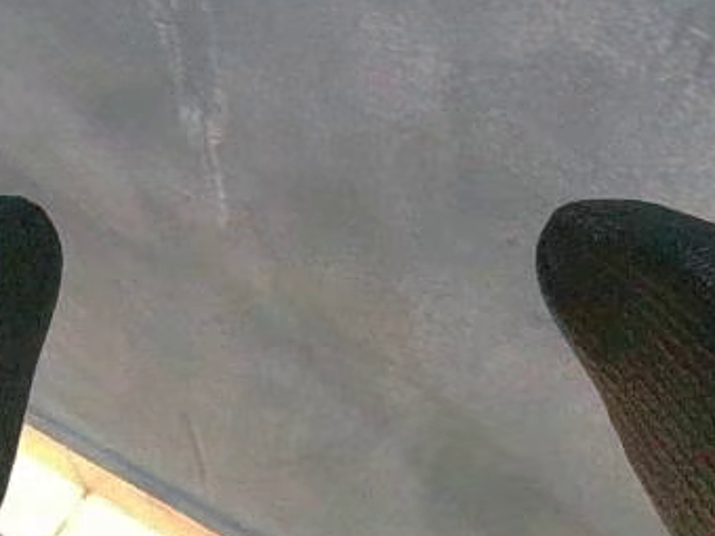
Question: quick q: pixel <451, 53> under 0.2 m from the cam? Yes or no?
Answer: No

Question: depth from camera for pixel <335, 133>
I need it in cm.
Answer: Approx. 33.0 cm

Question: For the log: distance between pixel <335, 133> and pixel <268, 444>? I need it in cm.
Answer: Approx. 31.9 cm

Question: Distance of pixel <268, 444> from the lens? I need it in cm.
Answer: Approx. 59.4 cm

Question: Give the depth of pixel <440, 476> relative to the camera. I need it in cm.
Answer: Approx. 49.9 cm

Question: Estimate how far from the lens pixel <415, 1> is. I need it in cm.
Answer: Approx. 26.6 cm

